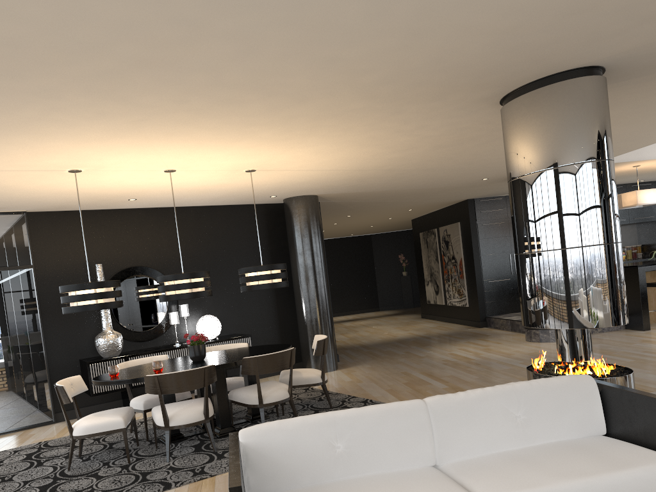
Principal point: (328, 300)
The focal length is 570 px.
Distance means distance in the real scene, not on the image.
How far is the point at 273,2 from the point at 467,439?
228 cm

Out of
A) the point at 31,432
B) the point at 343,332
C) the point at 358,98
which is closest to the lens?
the point at 358,98

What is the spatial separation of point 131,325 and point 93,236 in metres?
1.31

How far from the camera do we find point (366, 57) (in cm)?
332

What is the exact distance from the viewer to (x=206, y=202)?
8.20 m

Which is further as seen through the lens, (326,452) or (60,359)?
(60,359)

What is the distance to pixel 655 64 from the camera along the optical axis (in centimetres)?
410

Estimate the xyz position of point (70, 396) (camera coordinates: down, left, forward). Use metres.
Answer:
(0.85, 2.28, 4.99)

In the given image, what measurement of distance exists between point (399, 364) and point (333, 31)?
20.7ft

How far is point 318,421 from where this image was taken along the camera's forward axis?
2.81m

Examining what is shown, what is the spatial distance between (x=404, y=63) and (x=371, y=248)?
16.5 meters

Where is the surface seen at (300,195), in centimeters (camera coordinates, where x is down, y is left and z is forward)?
(-159, 41, 859)

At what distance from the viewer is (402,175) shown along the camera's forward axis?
7770mm

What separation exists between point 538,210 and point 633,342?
5.11m

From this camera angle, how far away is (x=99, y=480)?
4.72 meters

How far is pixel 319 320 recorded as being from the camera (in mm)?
8681

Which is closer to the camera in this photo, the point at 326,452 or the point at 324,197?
the point at 326,452

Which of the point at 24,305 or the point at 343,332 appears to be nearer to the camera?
the point at 24,305

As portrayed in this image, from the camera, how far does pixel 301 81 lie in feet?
11.8

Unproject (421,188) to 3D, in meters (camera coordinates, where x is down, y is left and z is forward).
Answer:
(-1.85, -1.55, 9.32)

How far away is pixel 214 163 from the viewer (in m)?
5.65

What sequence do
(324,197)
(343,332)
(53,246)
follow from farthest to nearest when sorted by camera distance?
1. (343,332)
2. (324,197)
3. (53,246)

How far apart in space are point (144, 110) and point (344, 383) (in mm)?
4821
